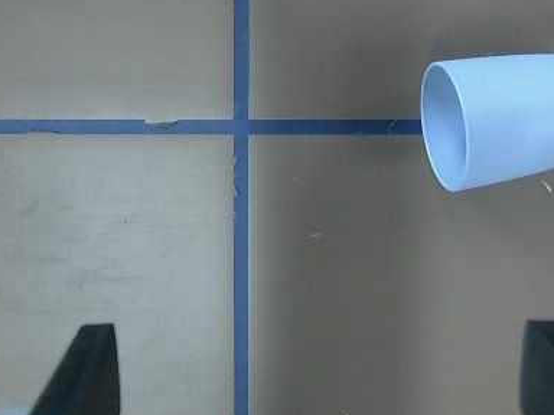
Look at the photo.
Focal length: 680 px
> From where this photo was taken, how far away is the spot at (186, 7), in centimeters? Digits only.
42.8
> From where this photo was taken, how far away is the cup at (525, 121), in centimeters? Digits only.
37.7
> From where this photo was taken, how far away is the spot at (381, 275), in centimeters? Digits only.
47.3
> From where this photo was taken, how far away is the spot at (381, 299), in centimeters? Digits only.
47.7
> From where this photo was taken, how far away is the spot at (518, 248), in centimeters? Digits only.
46.9
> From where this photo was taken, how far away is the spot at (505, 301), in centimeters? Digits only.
47.8
